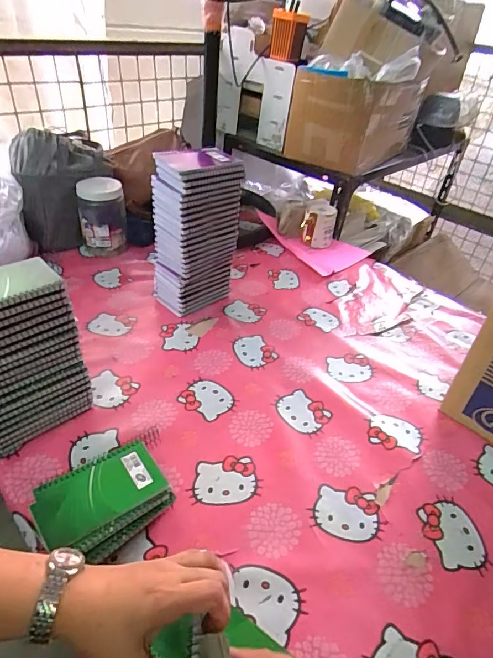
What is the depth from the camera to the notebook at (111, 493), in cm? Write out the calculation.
Edges: (40, 538), (165, 477)
Actual span across the view ~ 16.2 cm
Span in pixels = sqrt((165 - 40)**2 + (538 - 477)**2) = 139 px
Focal length ~ 420 px
Distance from the camera = focal length * actual span / span in pixels = 420 * 16.2 / 139 = 48.9 cm
